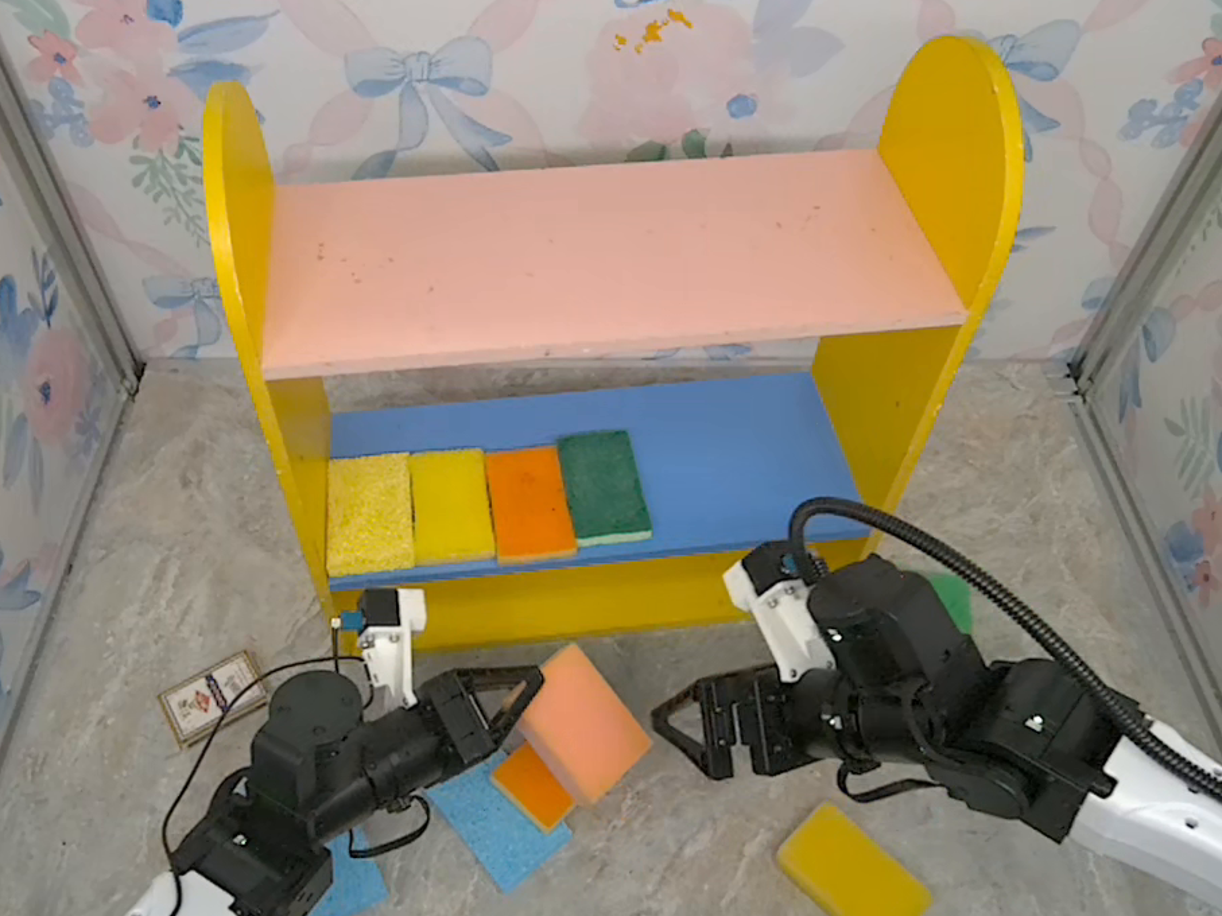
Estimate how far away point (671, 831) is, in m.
0.879
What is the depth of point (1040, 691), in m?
0.536
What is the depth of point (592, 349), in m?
0.685
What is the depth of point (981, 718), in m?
0.546
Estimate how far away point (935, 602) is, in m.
0.562
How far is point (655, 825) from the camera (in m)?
0.884
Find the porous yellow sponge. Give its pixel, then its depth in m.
(369, 499), 0.908 m
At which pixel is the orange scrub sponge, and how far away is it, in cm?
(530, 503), 90.8 cm
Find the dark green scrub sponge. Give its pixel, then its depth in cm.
(606, 507), 89.8 cm
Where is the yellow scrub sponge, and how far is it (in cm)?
(450, 503), 90.1 cm
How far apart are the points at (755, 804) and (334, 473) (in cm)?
48.2
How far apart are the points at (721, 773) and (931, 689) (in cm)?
16.4
